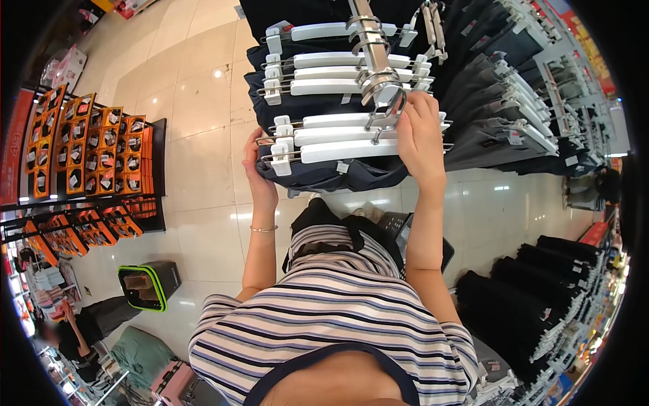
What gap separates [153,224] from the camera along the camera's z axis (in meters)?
1.41

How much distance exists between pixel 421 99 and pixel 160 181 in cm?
201.6

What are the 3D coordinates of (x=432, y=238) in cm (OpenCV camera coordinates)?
(18.8, 5.9, 30.5)

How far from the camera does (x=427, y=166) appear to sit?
0.25 meters

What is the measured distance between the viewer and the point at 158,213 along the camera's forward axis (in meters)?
1.45

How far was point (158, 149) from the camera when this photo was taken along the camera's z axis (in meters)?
1.48

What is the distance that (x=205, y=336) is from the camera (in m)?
0.17

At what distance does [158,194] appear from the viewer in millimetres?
1468

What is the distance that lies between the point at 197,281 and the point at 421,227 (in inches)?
72.53

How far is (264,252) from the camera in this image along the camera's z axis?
38.3 centimetres

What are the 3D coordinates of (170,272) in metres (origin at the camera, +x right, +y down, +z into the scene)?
(-1.287, 0.600, 1.387)

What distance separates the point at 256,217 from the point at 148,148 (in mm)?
1861

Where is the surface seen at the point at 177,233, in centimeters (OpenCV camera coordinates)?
(-122.0, 25.6, 148.1)

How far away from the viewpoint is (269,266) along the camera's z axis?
1.311 feet

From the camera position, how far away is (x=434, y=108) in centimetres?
23.4

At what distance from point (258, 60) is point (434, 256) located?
0.47 m
